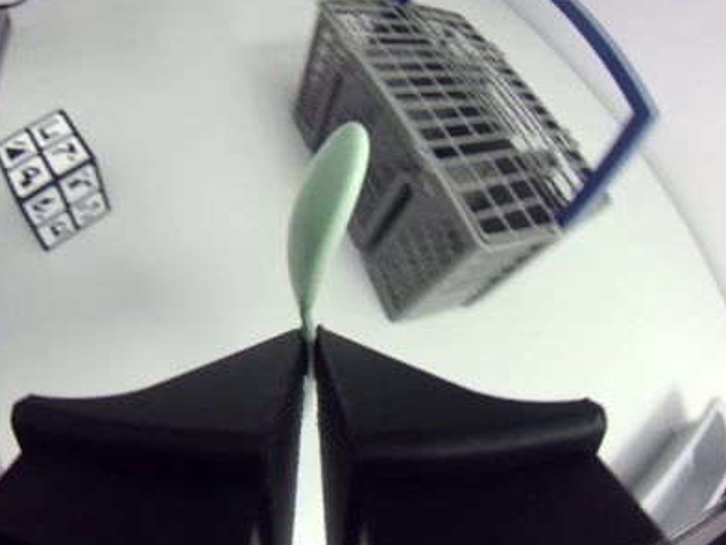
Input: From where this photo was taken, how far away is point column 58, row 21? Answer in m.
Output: around 0.323 m
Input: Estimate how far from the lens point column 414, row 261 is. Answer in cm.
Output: around 25.6 cm
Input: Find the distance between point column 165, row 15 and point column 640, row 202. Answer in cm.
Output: around 67.7 cm
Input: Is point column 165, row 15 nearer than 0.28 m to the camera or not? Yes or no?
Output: no
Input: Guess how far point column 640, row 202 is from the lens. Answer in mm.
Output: around 514 mm
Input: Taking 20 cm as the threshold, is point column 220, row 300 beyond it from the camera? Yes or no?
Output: yes
